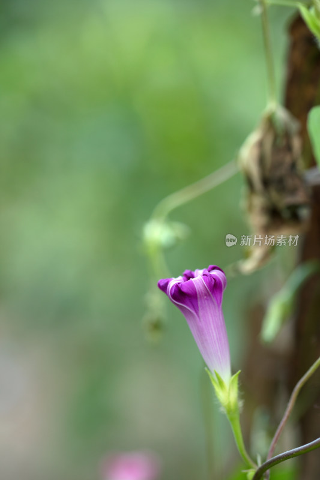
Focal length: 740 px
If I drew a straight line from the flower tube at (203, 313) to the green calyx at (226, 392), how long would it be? 3.0 centimetres
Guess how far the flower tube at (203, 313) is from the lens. 26.3 centimetres
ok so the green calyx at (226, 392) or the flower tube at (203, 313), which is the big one the flower tube
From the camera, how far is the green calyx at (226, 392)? 26.5 centimetres
